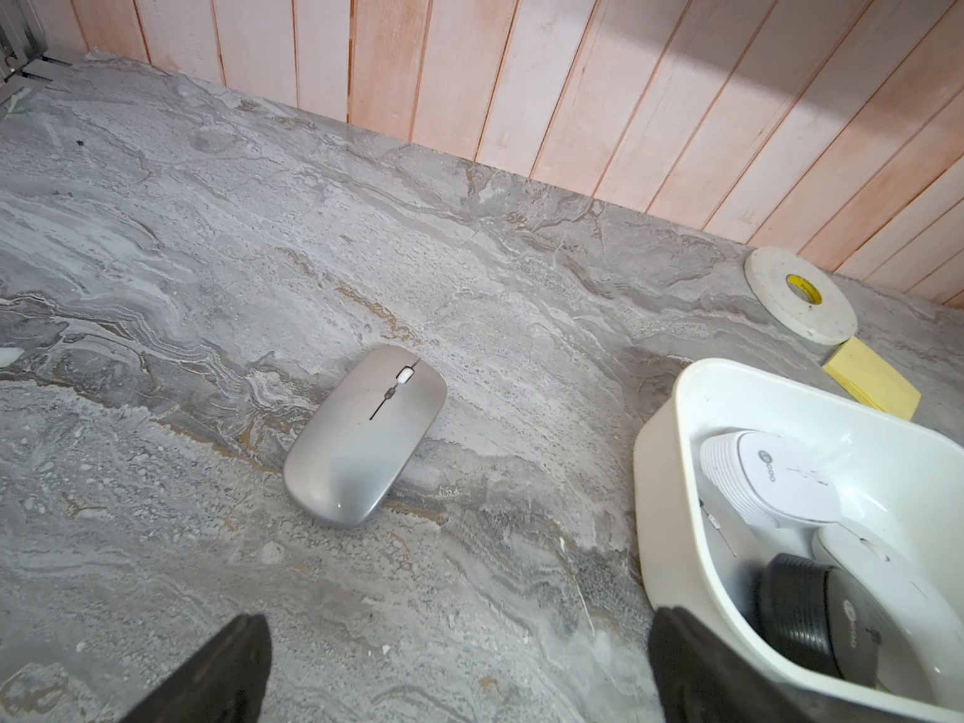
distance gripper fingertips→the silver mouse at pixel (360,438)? ~13.9 centimetres.
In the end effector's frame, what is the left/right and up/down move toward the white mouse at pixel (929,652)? 25.7 centimetres to the right, 13.8 centimetres down.
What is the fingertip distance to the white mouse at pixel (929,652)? ~30.3 centimetres.
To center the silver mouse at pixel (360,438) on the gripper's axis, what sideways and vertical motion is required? 5.3 centimetres to the left, 3.5 centimetres down.
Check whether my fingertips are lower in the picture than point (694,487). Yes.
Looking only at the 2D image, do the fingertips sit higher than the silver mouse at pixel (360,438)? No.
